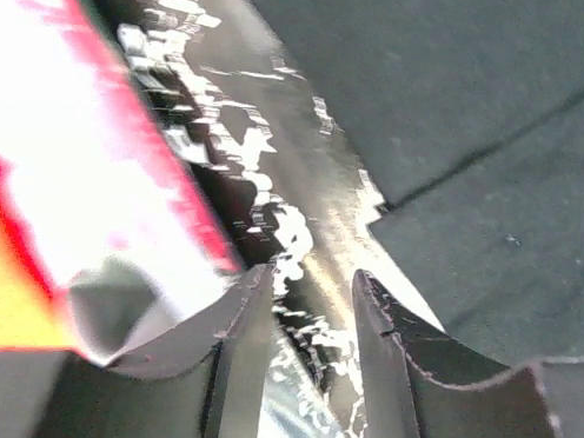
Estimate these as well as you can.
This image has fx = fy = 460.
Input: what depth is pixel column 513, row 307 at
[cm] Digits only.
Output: 22.4
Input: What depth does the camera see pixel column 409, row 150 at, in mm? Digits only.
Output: 214
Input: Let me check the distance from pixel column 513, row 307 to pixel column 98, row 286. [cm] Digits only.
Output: 19.8
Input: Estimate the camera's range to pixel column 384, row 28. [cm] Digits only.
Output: 19.9
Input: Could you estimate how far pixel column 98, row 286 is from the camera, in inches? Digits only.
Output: 8.1
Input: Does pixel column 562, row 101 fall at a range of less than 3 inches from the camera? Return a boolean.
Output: False
